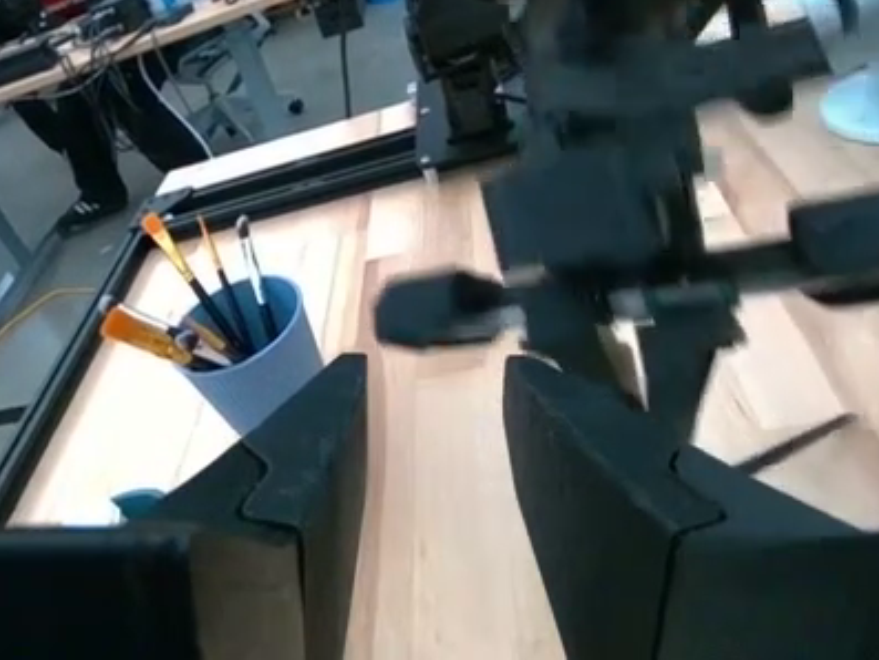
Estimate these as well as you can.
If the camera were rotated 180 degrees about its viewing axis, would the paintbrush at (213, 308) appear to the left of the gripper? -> no
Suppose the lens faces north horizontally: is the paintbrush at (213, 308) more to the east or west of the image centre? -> west
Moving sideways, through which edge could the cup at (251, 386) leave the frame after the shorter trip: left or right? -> left
